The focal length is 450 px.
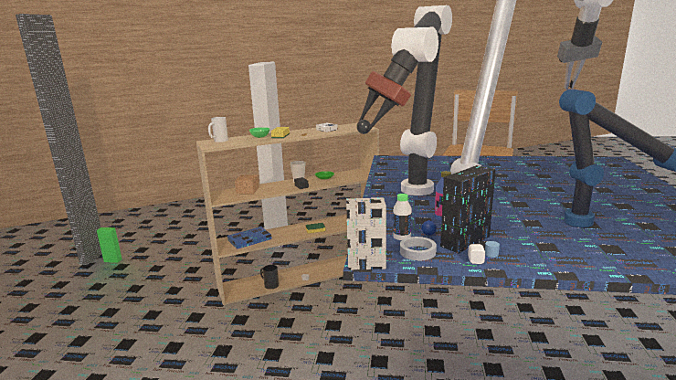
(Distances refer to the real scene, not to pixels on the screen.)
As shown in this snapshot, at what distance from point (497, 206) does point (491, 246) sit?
1.248 feet

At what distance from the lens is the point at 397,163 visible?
2082mm

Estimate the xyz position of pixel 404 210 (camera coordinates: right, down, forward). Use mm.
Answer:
(188, 59, 1282)

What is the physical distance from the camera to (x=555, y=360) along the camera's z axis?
180.2cm

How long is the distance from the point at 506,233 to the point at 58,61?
2.46m

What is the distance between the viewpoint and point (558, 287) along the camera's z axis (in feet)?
3.56

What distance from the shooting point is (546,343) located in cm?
189.8

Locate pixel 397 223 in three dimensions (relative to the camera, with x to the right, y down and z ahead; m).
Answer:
(0.172, 0.096, 1.299)

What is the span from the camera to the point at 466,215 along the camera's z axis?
3.934 feet

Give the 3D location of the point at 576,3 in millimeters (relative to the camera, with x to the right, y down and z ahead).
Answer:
(707, -552, 1354)

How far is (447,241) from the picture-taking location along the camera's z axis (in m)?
1.24

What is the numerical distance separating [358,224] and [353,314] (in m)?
1.15

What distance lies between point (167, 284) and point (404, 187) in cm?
151.2

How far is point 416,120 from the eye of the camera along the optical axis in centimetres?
161.0

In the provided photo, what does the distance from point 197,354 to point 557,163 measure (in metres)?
1.75

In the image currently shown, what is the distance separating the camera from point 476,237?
1.26m

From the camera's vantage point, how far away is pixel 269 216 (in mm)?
2818

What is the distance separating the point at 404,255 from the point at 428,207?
377mm
